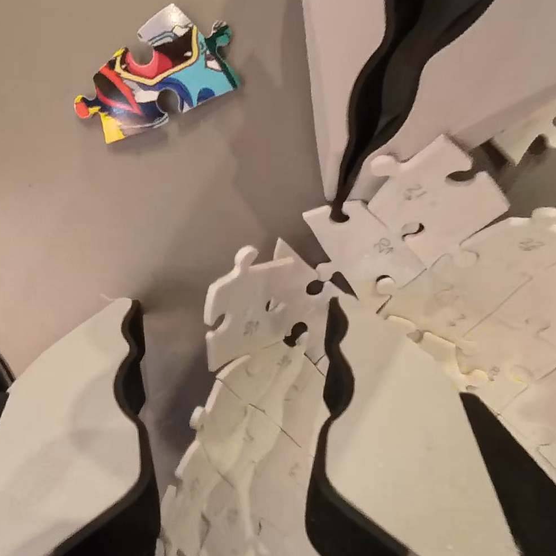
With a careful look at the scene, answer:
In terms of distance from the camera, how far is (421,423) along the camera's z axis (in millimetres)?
83

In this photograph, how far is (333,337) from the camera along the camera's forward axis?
0.117 metres

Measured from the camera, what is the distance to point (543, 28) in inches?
3.28

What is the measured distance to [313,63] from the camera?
0.109m

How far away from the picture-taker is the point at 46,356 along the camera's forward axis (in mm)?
93

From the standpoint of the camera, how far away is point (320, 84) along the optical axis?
109 mm

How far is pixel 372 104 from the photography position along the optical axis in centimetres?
11.5

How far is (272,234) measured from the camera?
0.467 feet

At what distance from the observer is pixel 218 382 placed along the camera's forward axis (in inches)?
4.51

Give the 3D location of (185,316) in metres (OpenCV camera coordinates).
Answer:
(-0.031, 0.014, 0.143)
